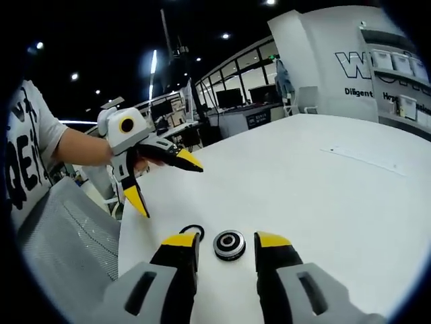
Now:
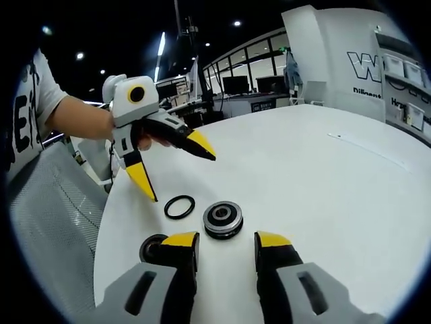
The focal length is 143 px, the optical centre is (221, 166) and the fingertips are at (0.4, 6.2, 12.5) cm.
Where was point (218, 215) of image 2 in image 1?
[225, 243]
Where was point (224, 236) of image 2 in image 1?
[231, 258]
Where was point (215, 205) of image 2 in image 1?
[222, 234]
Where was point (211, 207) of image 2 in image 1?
[219, 235]
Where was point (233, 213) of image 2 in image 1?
[237, 240]
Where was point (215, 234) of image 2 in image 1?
[223, 257]
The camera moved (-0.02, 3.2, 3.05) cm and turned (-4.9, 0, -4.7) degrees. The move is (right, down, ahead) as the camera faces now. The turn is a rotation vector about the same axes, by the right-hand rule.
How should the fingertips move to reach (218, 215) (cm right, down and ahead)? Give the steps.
Same point in image 1: (225, 243)
Lens distortion: too large to triangulate
Estimated depth ≈ 14.4 cm
Right of the camera ≈ -0.4 cm
Down from the camera ≈ 5.1 cm
Offset = (right, down, depth) - fingertips = (-0.4, 5.1, 14.4) - (0.4, 6.2, 12.5) = (-0.8, -1.1, 1.9) cm
Between the fingers? no
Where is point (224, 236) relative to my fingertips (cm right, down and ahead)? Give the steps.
Same point in image 1: (231, 258)
Lens distortion: too large to triangulate
Estimated depth ≈ 13.2 cm
Right of the camera ≈ 0.3 cm
Down from the camera ≈ 7.0 cm
Offset = (right, down, depth) - fingertips = (0.3, 7.0, 13.2) - (0.4, 6.2, 12.5) = (-0.1, 0.8, 0.7) cm
Between the fingers? maybe
